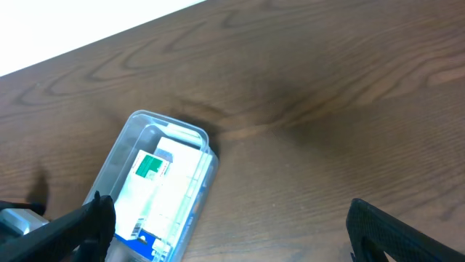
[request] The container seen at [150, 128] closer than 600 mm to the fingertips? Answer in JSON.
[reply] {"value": true}
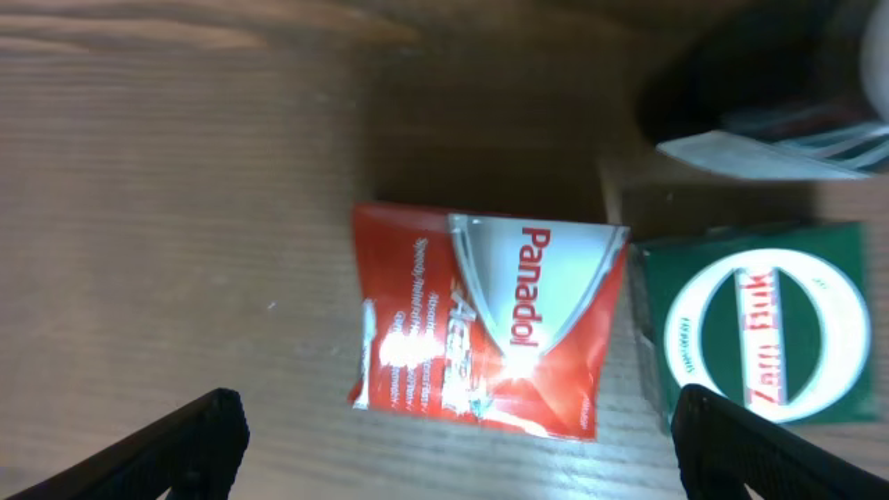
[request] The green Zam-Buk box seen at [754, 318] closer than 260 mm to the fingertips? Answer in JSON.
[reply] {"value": true}
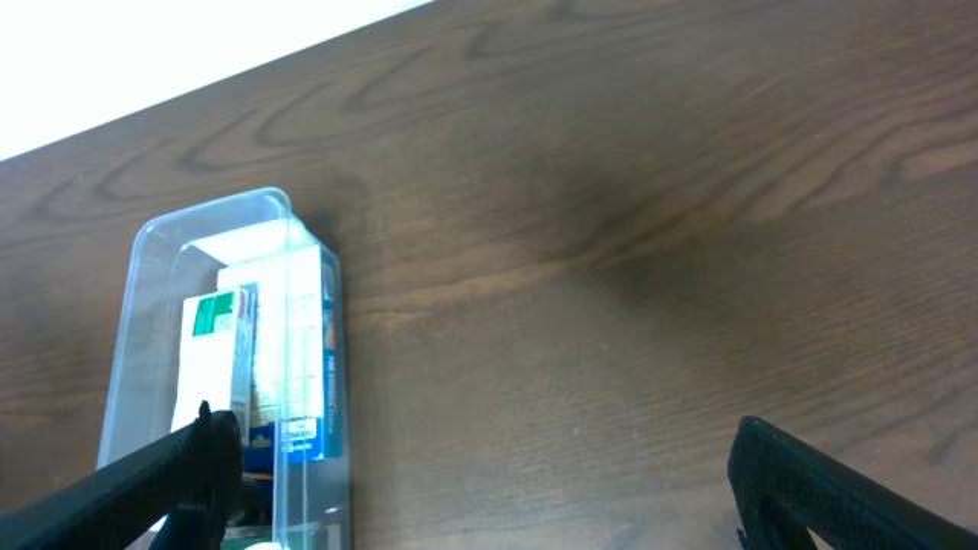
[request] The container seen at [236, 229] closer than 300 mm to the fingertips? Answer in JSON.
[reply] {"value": false}
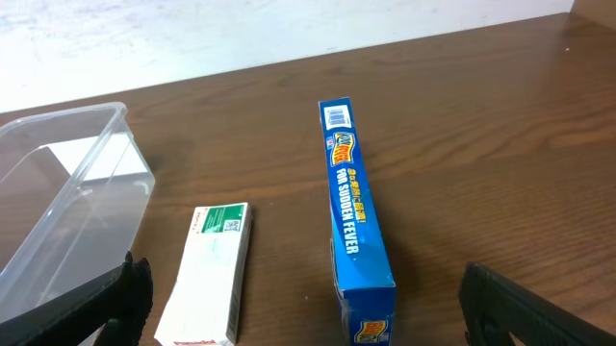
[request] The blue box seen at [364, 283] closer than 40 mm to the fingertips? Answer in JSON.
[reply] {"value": false}
